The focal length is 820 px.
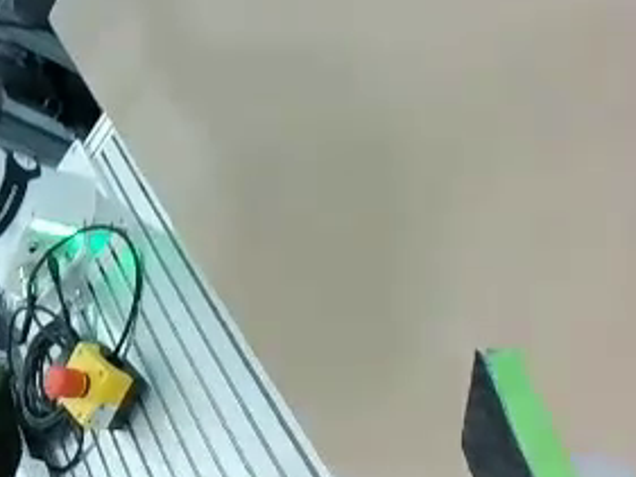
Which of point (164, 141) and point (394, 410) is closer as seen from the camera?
point (394, 410)

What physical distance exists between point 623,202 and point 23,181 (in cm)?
85.1

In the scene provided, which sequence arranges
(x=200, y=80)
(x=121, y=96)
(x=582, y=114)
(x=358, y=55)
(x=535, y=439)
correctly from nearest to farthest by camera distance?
(x=535, y=439)
(x=582, y=114)
(x=358, y=55)
(x=200, y=80)
(x=121, y=96)

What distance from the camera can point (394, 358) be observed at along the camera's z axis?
53.5cm

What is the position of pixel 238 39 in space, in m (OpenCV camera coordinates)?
(-0.075, -0.192, 0.770)

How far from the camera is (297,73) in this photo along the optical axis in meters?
0.69

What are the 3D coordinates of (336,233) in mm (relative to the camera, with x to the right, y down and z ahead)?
(14, -3, 604)

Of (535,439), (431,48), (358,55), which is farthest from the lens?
(358,55)

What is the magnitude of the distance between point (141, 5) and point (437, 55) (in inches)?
18.81

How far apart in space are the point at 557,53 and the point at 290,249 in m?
0.25

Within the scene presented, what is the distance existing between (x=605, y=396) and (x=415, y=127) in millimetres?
245

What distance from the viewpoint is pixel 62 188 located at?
3.562ft

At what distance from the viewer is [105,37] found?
3.172 ft

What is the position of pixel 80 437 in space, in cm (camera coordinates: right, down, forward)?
(-29.3, 25.7, 98.5)

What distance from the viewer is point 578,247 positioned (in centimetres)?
46.9

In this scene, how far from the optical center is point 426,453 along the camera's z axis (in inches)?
19.46

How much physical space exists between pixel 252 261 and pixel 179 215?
12.1 cm

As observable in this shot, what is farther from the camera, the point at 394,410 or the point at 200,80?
the point at 200,80

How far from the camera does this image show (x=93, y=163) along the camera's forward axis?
1.18 m

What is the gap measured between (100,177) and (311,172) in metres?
0.60

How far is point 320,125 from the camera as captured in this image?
2.146 ft

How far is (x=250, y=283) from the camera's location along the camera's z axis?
651mm

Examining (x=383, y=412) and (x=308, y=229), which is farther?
(x=308, y=229)
